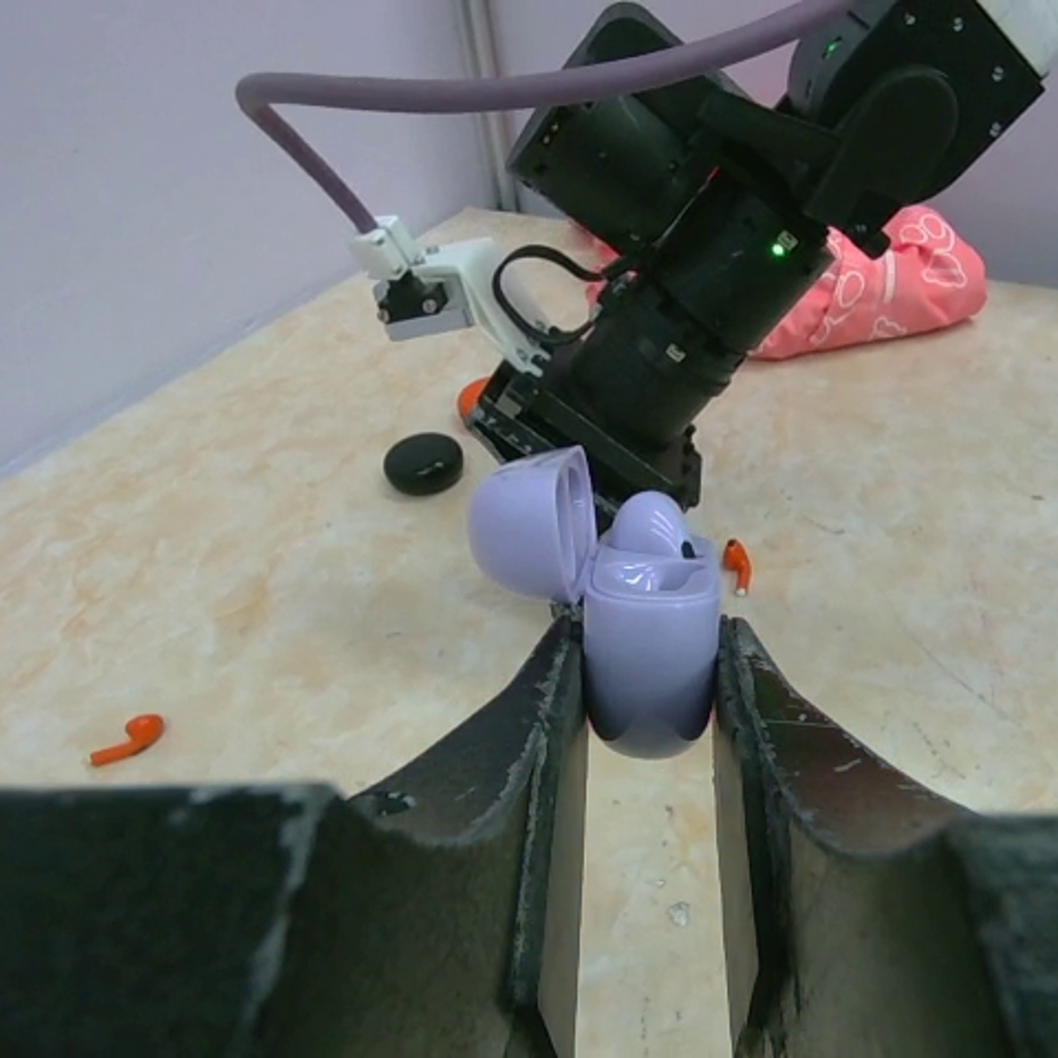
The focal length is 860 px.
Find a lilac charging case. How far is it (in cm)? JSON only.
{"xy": [646, 583], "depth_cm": 12.9}
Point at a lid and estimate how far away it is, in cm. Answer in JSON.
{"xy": [534, 508], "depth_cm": 12.2}
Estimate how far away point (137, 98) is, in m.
0.595
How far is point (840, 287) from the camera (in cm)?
59.8
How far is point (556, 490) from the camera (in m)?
0.124
